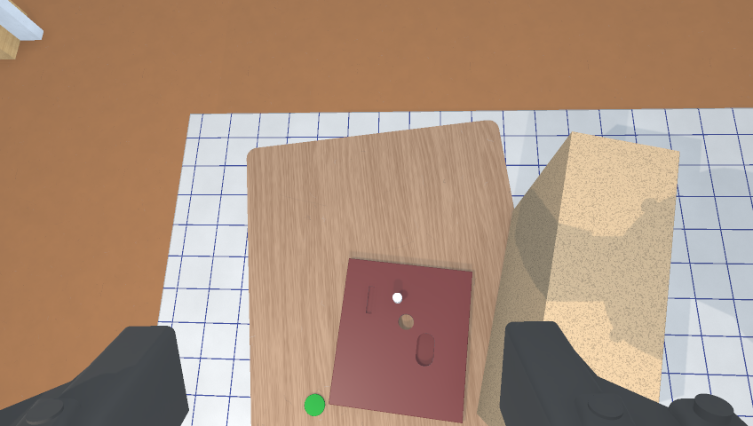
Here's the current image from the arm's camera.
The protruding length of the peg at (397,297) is 15 mm.
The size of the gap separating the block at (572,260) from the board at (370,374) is 13 mm.
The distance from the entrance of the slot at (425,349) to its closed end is 6 mm.
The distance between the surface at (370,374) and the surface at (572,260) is 222 mm.
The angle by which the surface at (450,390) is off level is 0°.
